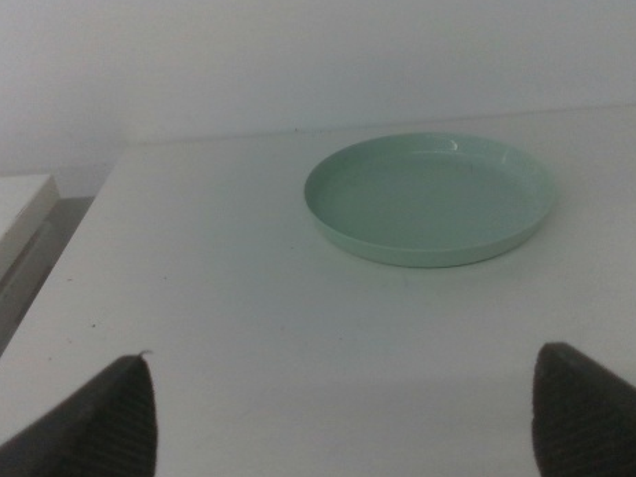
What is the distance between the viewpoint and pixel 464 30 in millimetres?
572

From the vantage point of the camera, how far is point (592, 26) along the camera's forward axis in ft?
1.87

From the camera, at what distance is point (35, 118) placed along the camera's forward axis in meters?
0.62

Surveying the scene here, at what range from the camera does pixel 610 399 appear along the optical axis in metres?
0.09

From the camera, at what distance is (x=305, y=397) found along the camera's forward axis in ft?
1.05

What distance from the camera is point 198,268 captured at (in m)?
0.43

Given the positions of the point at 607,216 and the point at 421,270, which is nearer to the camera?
the point at 421,270

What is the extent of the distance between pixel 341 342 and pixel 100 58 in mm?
391

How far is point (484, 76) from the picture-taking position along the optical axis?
1.956 ft

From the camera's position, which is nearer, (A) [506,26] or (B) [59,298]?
(B) [59,298]

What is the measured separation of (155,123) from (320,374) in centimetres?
38.1

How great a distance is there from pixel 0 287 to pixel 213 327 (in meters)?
0.20

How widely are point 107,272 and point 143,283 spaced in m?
0.03

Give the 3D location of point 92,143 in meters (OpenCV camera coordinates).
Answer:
(-0.227, -0.096, 0.634)

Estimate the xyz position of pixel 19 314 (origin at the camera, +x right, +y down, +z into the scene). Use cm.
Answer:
(-22.7, 5.8, 48.2)

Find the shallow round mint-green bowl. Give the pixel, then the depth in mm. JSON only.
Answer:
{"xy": [430, 198], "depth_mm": 480}

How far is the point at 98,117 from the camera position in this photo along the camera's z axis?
0.62 metres

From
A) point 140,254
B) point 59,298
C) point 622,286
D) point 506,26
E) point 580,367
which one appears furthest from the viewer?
point 506,26
